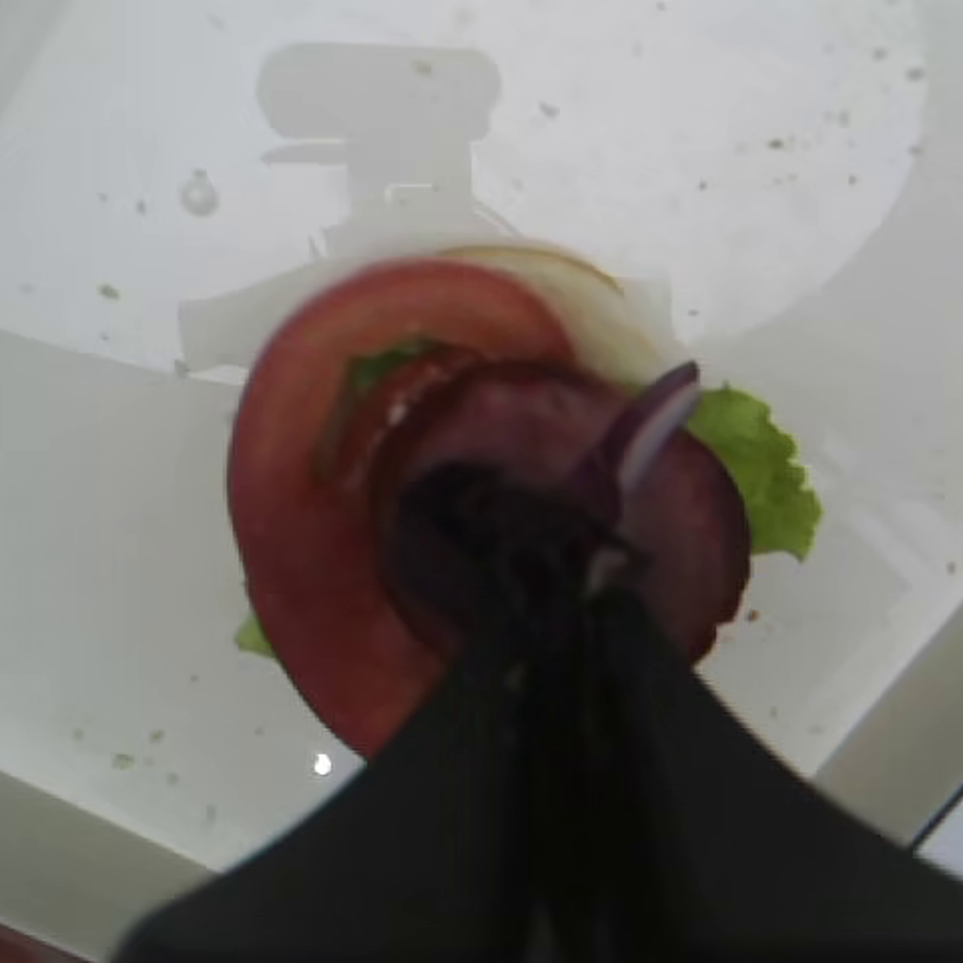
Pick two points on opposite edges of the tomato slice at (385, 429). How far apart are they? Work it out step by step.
Actual size: about 7.3 cm
Edges: (286, 669), (454, 263)
Apparent size = sqrt((454 - 286)^2 + (669 - 263)^2) = 439 px
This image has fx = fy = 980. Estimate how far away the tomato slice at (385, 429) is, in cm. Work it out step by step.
Distance = focal length * actual size / apparent size = 980 * 7.3 / 439 = 16.3 cm
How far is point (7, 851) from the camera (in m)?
0.186
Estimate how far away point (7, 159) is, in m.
0.161
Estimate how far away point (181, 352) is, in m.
0.174
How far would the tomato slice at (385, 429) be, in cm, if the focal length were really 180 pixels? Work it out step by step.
Distance = focal length * actual size / apparent size = 180 * 7.3 / 439 = 3.0 cm
